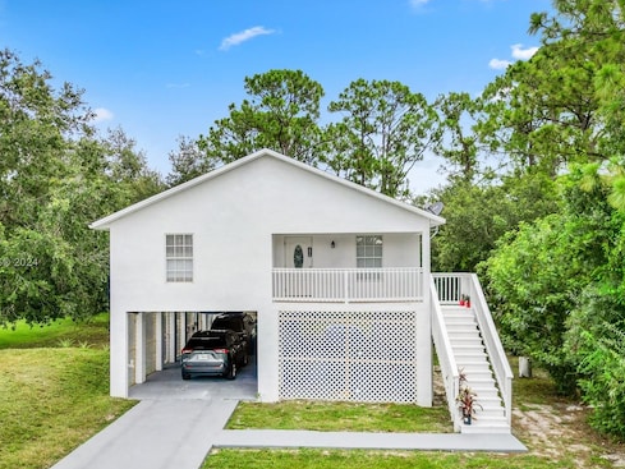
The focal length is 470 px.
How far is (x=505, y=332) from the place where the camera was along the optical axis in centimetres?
1712

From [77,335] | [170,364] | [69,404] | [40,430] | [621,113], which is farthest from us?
[77,335]

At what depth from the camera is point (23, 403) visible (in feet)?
38.3

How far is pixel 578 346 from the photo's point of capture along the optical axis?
10.6 meters

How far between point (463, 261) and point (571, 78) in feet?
29.5

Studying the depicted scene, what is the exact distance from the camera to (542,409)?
12846 mm

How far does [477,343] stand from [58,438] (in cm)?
1092

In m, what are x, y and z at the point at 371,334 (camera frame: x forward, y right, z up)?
(13.53, 1.68, -2.90)

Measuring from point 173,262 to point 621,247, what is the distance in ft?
35.4

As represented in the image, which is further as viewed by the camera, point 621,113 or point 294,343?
point 294,343

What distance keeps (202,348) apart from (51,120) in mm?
14672

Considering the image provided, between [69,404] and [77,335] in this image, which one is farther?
[77,335]

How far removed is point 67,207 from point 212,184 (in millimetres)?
9028

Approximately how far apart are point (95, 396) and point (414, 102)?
27.7m

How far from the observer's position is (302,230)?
44.3ft

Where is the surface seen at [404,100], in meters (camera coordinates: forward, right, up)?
(33.21, 6.22, 9.12)

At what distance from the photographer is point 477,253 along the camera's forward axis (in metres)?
23.2

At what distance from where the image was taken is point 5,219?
67.3ft

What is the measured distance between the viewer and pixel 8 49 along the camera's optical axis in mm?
22039

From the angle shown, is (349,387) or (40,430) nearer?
(40,430)

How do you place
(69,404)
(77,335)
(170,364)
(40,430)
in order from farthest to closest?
(77,335) > (170,364) > (69,404) > (40,430)

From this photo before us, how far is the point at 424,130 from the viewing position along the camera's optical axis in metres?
33.2

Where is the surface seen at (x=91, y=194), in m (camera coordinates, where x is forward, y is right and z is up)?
(20.66, -9.96, 1.77)
